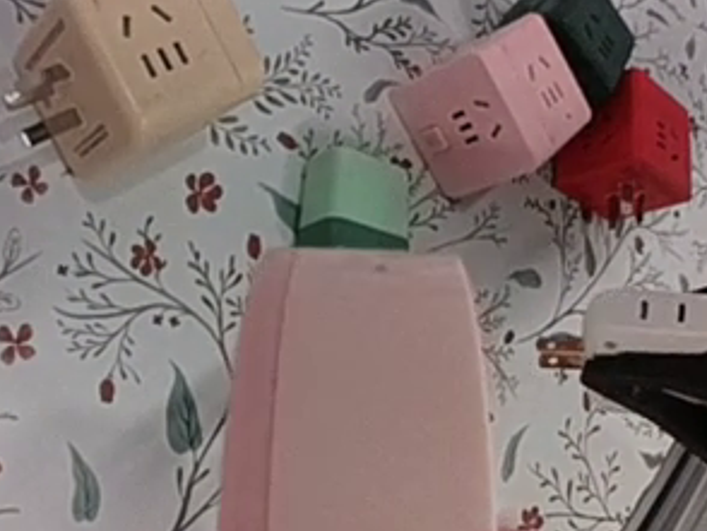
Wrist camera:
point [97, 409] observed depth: 267 millimeters
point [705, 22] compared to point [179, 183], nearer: point [179, 183]
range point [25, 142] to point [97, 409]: 95 millimeters
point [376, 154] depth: 367 millimeters
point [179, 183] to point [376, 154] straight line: 102 millimeters
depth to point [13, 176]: 262 millimeters
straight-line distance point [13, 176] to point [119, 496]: 115 millimeters
